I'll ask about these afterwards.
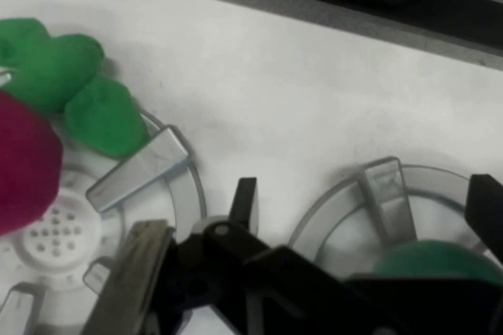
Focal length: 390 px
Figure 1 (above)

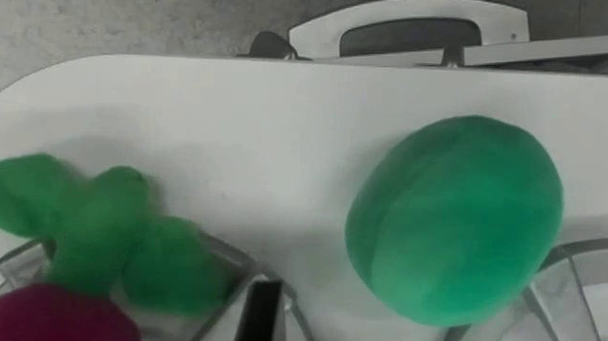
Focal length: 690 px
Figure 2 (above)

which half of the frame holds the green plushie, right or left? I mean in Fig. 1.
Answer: left
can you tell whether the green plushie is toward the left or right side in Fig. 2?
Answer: right
